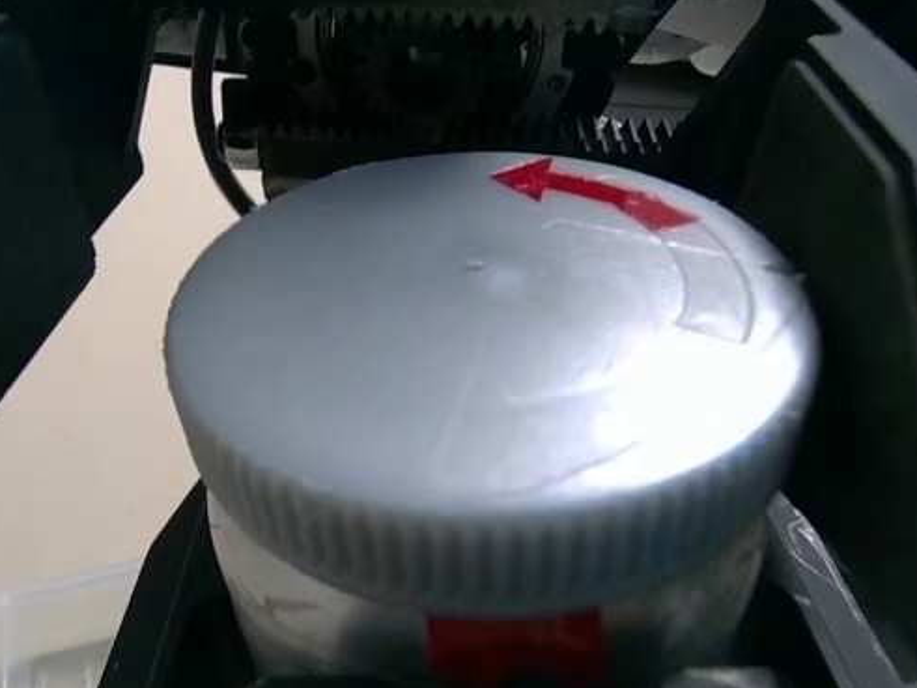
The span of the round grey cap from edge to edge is 5.5 centimeters.
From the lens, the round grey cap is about 6.1 centimeters away.
